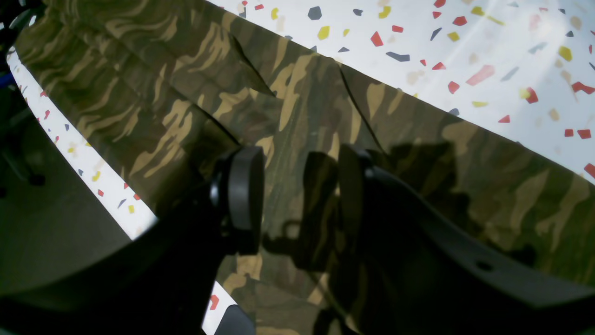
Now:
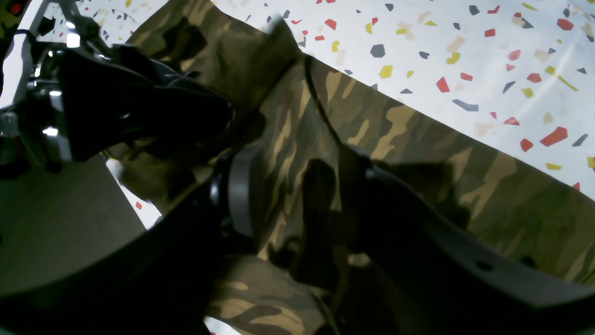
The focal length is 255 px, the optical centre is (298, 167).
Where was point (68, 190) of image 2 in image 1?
[53, 202]
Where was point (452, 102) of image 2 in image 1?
[386, 55]
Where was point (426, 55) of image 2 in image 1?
[360, 11]
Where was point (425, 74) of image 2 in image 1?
[360, 30]
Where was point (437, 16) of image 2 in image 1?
out of view
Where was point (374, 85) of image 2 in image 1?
[314, 48]
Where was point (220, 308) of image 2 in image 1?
hidden
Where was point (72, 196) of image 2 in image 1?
[58, 206]
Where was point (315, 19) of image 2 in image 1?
out of view
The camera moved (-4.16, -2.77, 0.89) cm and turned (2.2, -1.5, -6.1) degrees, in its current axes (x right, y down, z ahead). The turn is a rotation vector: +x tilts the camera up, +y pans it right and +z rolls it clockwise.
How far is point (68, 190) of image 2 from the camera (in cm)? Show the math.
Same point in image 1: (53, 202)
Lens distortion: small
Corrected for the turn = (53, 202) rotated by (-2.2, 1.5, 6.1) degrees = (62, 186)
Disparity in x = 62 - 68 = -6 px, too small to triangulate
Depth by eye ≈ 142.0 cm
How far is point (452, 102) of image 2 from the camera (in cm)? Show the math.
Same point in image 1: (386, 55)
Lens distortion: small
Corrected for the turn = (386, 55) rotated by (-2.2, 1.5, 6.1) degrees = (403, 76)
Disparity in x = 403 - 452 = -49 px
Pixels from centre = 403 - 298 = 105 px
Depth = (focal length · move right - pixels from centre · move ahead) / disparity = (255 · (-4.16) - 105 · 0.89) / (-49) = (-1060.8 - 93.45) / (-49) = -1154.25 / (-49) = 23.6 cm
